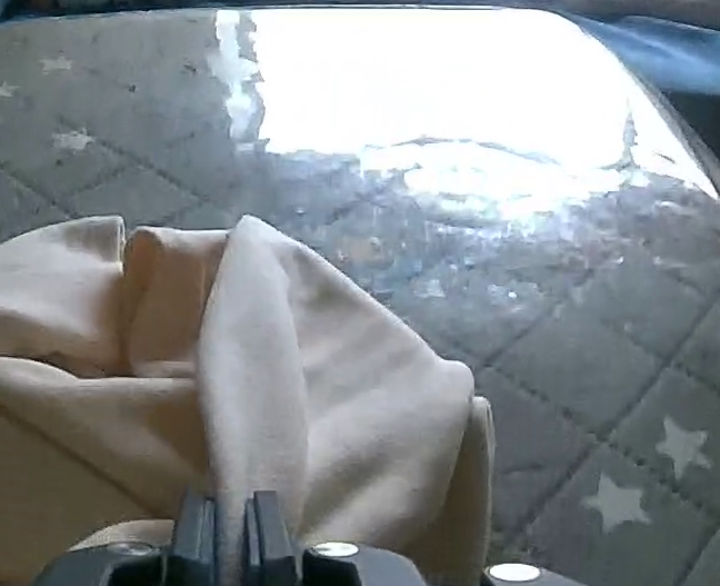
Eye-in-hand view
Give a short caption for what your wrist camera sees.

Gripper at a crumpled cream cloth

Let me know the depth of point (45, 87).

50cm

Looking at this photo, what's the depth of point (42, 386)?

18cm

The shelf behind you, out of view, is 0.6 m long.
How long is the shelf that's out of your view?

0.6 m

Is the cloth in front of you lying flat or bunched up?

Bunched up

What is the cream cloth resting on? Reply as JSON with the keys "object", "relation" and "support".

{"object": "cream cloth", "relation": "on", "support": "grey surface with a star pattern"}

